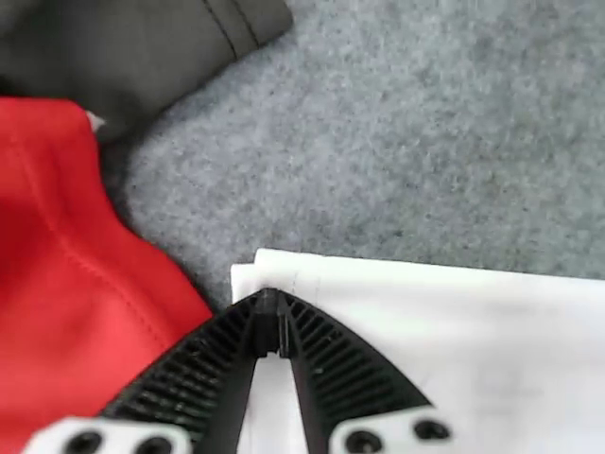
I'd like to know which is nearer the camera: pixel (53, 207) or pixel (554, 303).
pixel (53, 207)
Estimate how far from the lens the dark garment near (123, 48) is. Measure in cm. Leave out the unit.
10.3
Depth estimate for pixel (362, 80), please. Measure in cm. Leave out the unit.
11.2
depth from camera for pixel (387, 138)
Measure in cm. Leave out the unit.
11.3
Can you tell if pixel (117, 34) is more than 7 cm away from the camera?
yes
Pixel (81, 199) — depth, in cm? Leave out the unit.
10.3
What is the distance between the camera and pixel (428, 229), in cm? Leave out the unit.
11.7
